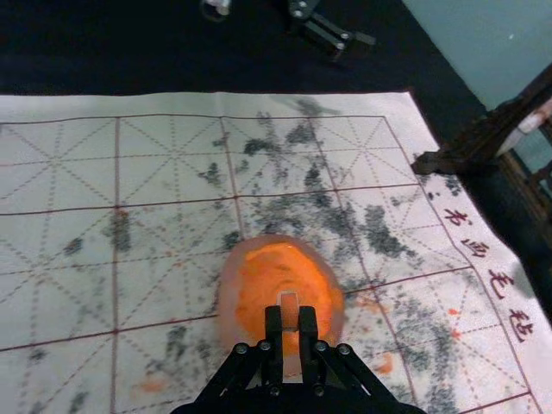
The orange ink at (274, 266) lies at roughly 261mm from the camera.
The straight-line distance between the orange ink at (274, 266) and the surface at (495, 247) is 220mm.
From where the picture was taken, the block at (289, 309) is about 156mm away.
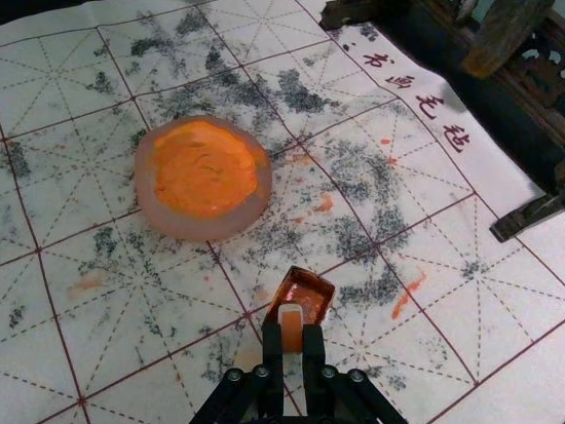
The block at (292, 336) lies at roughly 157mm from the camera.
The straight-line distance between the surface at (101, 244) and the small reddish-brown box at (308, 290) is 147mm.
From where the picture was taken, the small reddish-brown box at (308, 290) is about 187mm away.
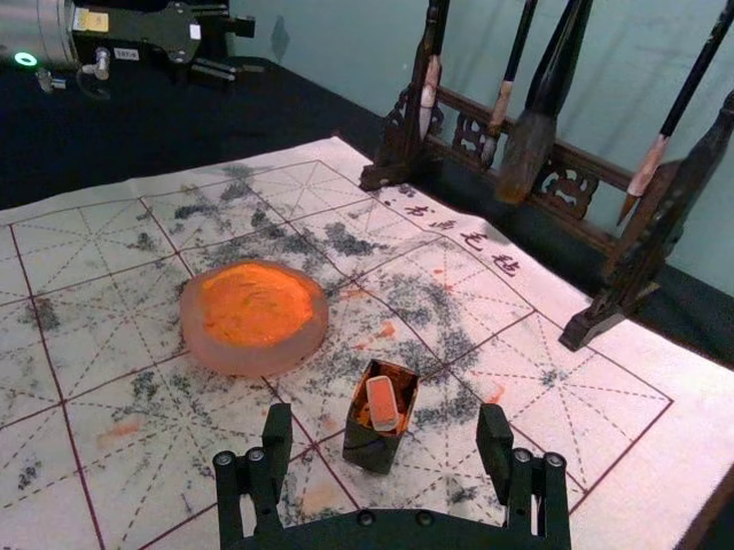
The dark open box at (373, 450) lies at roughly 209mm from the camera.
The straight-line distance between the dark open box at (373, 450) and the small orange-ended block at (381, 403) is 43mm.
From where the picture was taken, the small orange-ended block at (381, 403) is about 179mm away.
